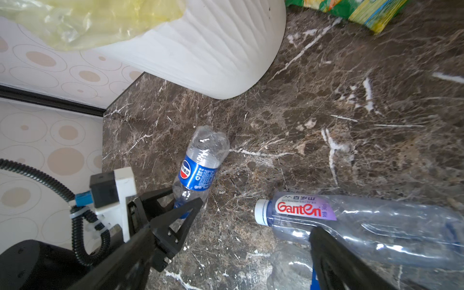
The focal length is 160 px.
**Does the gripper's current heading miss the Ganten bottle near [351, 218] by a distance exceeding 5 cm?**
Yes

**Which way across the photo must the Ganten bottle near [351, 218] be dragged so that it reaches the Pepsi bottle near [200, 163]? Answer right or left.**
left

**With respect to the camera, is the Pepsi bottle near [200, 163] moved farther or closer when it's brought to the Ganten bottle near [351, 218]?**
closer

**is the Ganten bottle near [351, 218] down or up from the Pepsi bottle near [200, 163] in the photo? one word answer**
down

